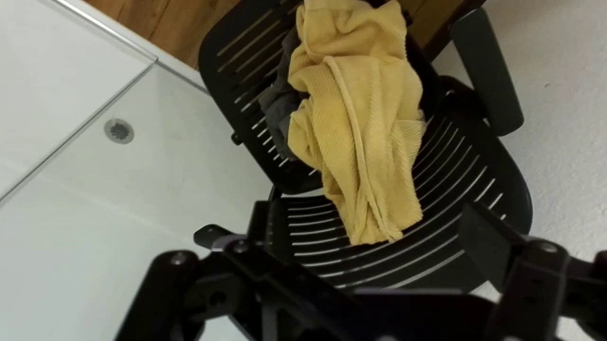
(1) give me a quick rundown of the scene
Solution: A black slatted chair is seen from above with a yellow towel and a dark grey cloth draped on it. To the left is a white surface with a drain, like a shower floor, and there is wood-look flooring at the top. Black gripper parts show along the bottom edge.
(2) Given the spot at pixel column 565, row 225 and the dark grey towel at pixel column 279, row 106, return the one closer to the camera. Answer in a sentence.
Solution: The nearer to the camera, of the spot at pixel column 565, row 225 and the dark grey towel at pixel column 279, row 106, is the spot at pixel column 565, row 225.
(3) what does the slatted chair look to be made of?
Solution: Black plastic, by the look of it
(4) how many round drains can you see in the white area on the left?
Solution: There is one round drain.
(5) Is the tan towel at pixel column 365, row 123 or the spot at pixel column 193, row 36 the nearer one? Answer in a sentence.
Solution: In this photo, of the tan towel at pixel column 365, row 123 and the spot at pixel column 193, row 36, the one closer to the camera is the tan towel at pixel column 365, row 123.
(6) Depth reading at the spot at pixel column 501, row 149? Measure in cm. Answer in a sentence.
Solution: Looking through the camera, the spot at pixel column 501, row 149 is about 56.7 cm away.
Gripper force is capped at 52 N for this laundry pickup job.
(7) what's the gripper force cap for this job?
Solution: 52 N
